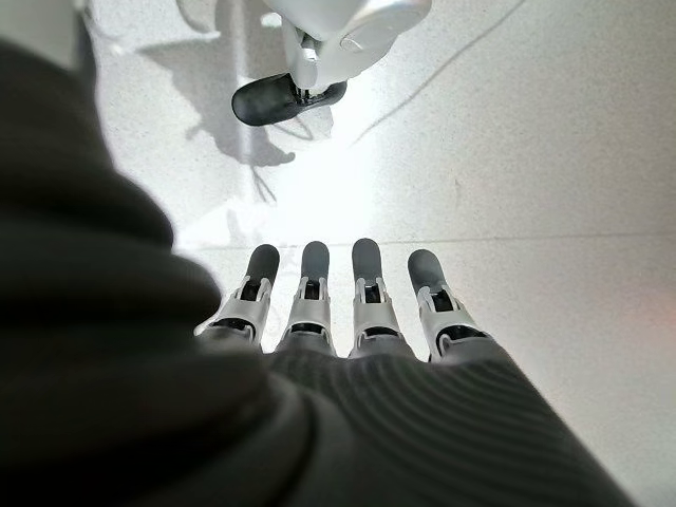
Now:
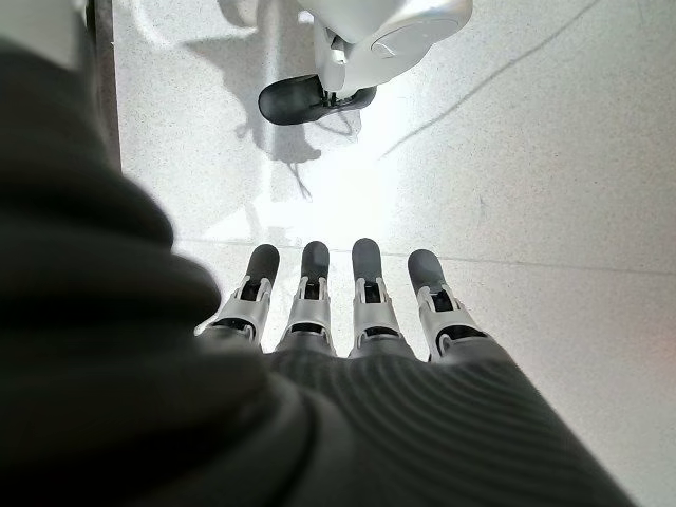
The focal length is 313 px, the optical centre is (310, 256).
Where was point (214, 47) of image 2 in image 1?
[182, 53]
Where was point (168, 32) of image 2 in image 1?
[132, 41]
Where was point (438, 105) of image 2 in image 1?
[407, 94]
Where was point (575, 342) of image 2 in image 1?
[555, 308]
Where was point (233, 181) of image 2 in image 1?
[214, 186]
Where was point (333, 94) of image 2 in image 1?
[306, 91]
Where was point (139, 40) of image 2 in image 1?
[104, 52]
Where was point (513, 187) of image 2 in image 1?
[485, 167]
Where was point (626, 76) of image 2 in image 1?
[579, 52]
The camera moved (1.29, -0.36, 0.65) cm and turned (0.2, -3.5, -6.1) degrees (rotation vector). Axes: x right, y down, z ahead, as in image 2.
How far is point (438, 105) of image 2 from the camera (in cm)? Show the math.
Same point in image 1: (407, 94)
Lens distortion: small
Corrected for the turn = (407, 94) rotated by (-0.2, 3.5, 6.1) degrees = (445, 104)
Disparity in x = 445 − 438 = 7 px, too small to triangulate
Depth ≈ 46.3 cm
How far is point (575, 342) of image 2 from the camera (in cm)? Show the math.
Same point in image 1: (555, 308)
Lens distortion: small
Corrected for the turn = (555, 308) rotated by (-0.2, 3.5, 6.1) degrees = (580, 340)
Disparity in x = 580 − 575 = 5 px, too small to triangulate
Depth ≈ 53.3 cm
